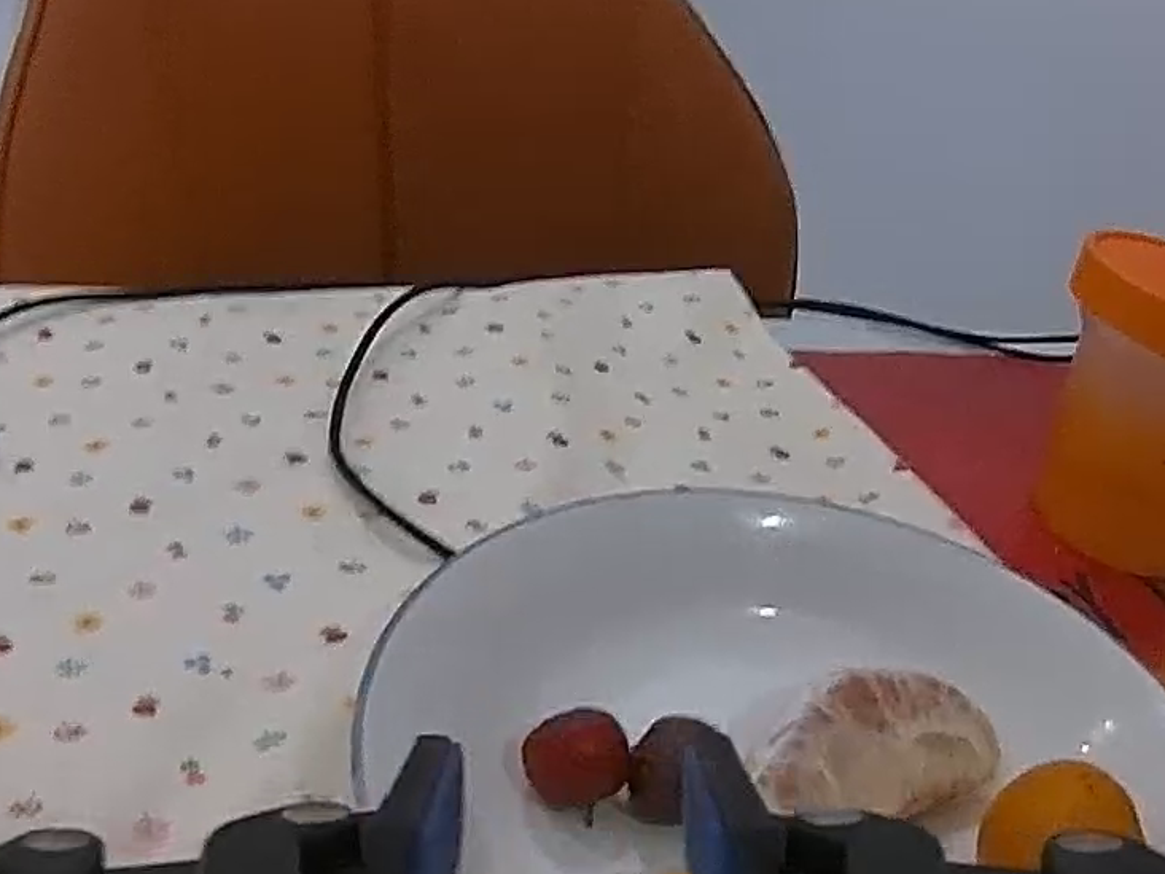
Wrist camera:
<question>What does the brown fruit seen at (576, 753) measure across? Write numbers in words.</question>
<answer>Two centimetres.</answer>
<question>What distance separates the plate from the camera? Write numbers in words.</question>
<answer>Thirty-one centimetres.</answer>
